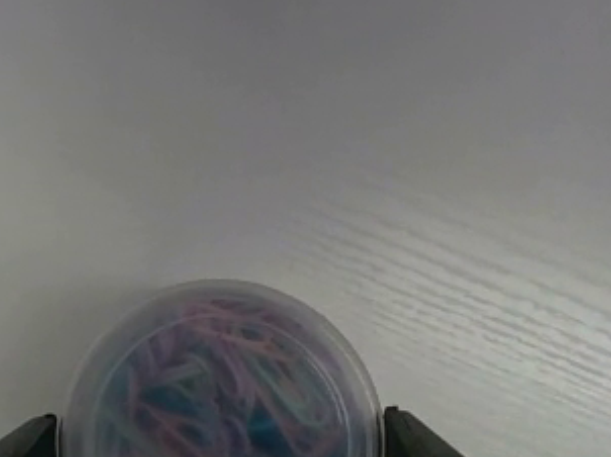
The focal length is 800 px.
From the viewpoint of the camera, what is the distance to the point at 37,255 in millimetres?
193

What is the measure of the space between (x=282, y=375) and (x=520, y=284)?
0.09 metres

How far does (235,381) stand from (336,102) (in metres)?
0.09

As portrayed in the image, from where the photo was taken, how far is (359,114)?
203 millimetres

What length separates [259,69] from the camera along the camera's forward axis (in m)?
0.20

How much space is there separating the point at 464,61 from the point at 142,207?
0.09 meters

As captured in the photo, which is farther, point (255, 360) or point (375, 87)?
point (375, 87)

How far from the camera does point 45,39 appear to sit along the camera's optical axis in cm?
20.0

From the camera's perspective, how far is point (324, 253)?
7.77 inches

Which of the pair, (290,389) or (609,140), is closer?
(290,389)

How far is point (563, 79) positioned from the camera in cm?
20.7

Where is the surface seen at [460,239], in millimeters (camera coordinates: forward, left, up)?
(200, -38, -3)

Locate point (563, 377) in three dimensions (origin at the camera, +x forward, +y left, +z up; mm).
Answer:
(197, -63, -37)

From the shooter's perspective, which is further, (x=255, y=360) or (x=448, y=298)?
(x=448, y=298)

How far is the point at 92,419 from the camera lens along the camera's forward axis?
138 millimetres

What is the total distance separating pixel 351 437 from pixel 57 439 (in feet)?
0.17

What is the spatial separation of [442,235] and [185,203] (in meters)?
0.06

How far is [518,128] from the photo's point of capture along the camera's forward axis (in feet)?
0.67

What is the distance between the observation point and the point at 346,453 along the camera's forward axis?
137 mm

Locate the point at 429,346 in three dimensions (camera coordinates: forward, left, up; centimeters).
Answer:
(19.6, -3.0, -2.9)
